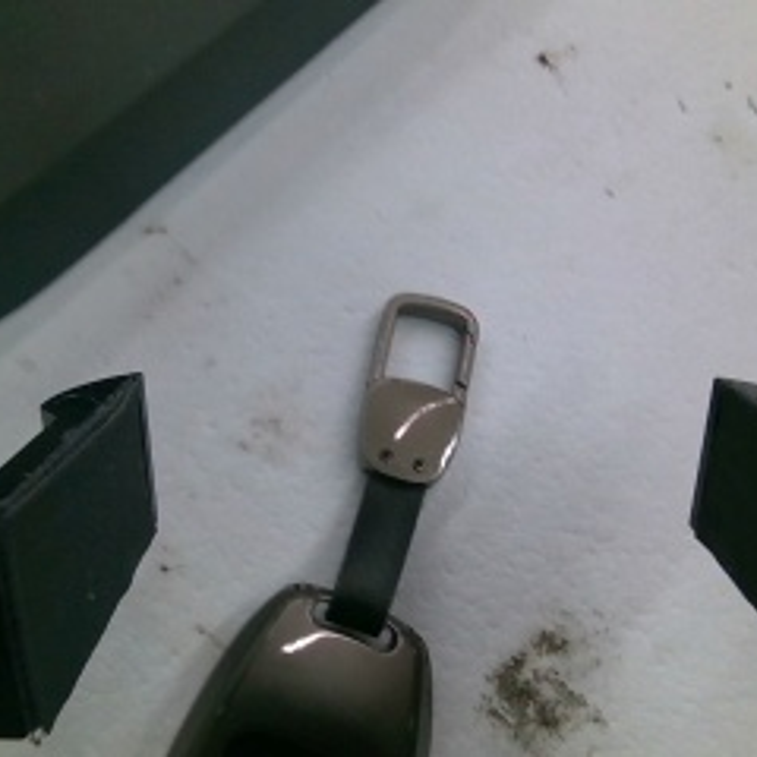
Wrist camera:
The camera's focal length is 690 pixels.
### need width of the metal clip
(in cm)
2.1 cm

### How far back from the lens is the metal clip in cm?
13.9 cm

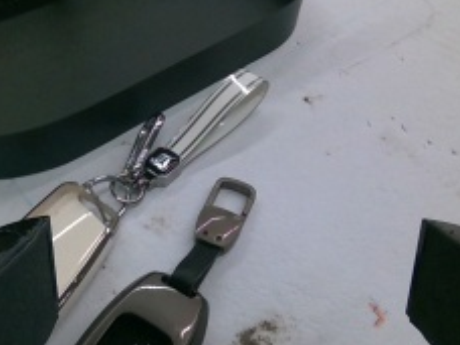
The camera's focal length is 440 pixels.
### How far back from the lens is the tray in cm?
26.6 cm

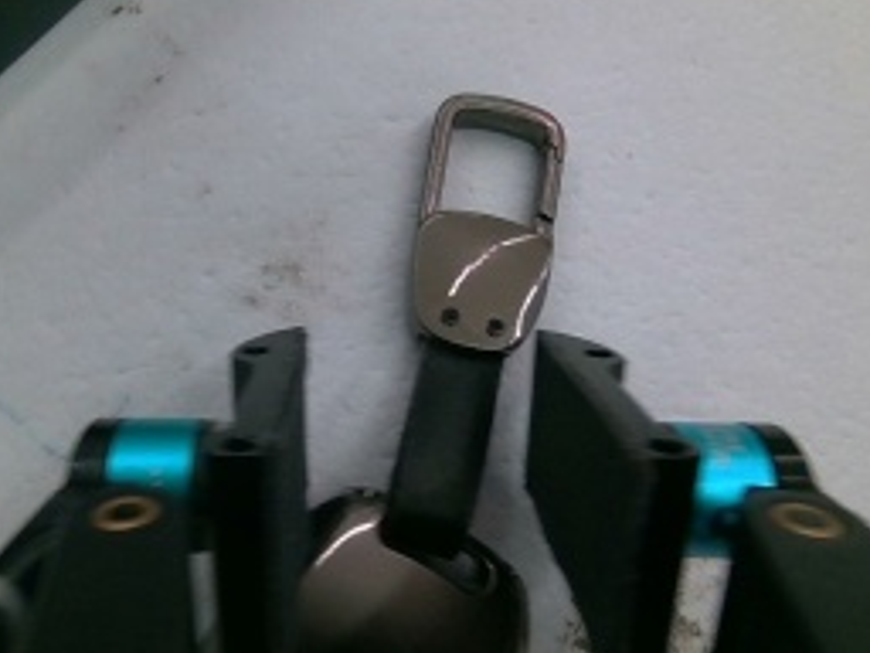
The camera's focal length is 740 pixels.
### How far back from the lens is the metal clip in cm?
11.0 cm

